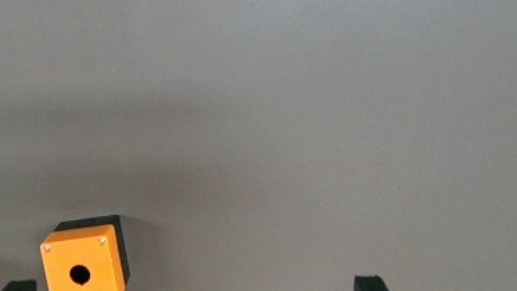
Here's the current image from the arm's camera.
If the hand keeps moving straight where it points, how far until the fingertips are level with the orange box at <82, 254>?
374 mm
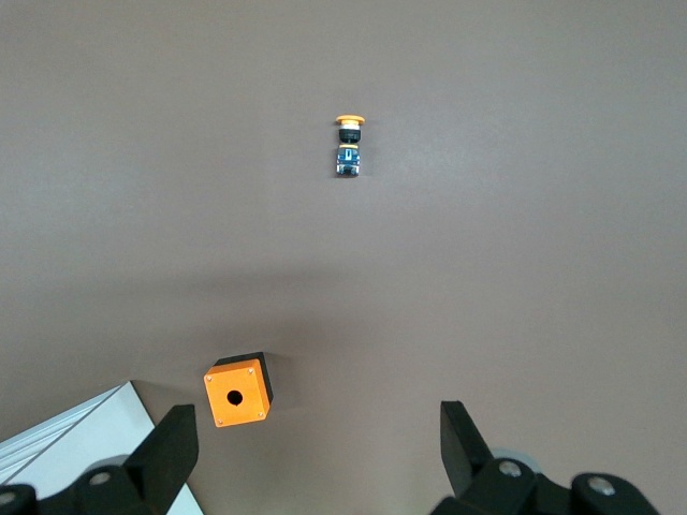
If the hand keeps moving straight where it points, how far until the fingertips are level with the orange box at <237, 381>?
385 mm
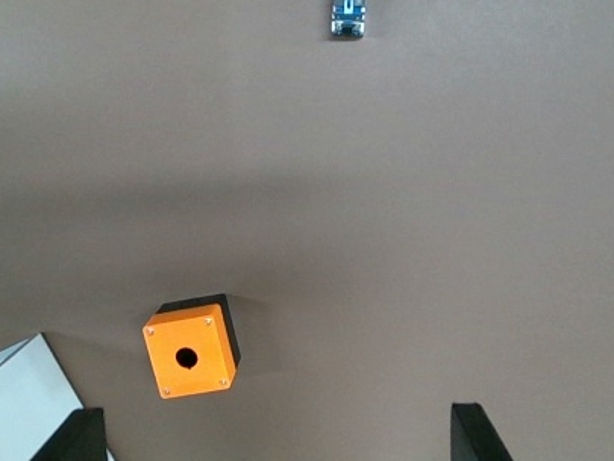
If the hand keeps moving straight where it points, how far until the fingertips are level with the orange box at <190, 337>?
388 mm
